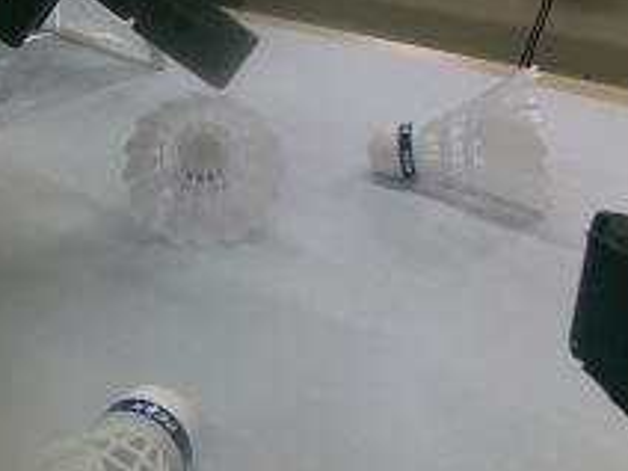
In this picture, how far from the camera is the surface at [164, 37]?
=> 207 mm.
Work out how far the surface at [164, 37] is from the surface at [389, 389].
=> 134 mm.
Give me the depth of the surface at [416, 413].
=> 198 mm.
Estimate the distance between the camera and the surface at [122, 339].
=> 212 mm.
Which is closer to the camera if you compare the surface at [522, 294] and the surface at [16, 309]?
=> The surface at [16, 309].
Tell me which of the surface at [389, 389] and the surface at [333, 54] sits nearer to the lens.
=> The surface at [389, 389].
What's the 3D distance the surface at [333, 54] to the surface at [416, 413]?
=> 351 mm.
